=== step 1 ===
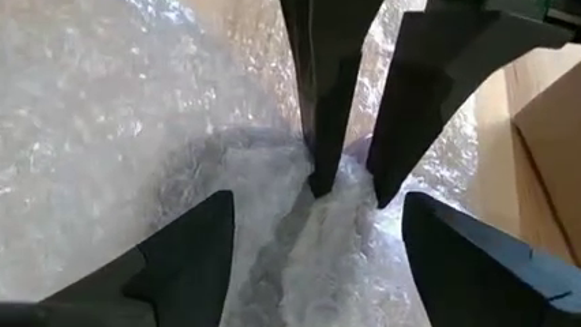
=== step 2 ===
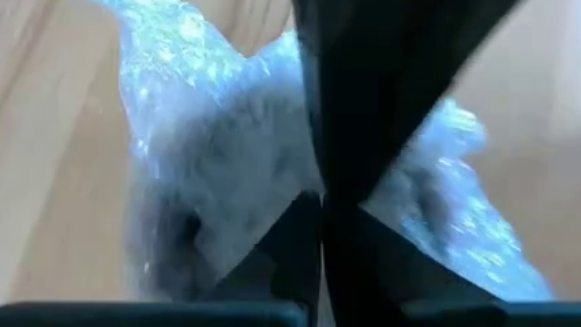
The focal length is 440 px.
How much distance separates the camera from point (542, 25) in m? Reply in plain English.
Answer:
In camera coordinates, point (542, 25) has a depth of 0.217 metres.
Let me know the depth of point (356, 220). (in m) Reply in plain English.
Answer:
From where the picture was taken, point (356, 220) is about 0.088 metres away.
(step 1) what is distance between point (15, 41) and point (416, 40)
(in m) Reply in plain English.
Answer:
Between point (15, 41) and point (416, 40), the distance is 0.221 metres.
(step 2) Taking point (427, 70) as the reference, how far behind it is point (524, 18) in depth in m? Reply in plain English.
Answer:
The depth of point (524, 18) minus the depth of point (427, 70) comes out to 0.144 metres.
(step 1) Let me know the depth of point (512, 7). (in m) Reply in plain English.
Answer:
Point (512, 7) appears at a camera distance of 0.121 metres.
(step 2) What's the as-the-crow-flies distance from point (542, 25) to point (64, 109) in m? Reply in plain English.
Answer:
The straight-line distance between point (542, 25) and point (64, 109) is 0.236 metres.
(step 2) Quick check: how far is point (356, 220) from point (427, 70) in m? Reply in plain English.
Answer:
The segment joining point (356, 220) and point (427, 70) has a length of 0.032 metres.
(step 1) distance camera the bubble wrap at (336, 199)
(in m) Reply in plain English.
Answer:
Along the camera's viewing axis, the bubble wrap at (336, 199) is 0.151 metres out.
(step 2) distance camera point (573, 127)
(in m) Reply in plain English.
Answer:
From the lens, point (573, 127) is about 0.209 metres away.
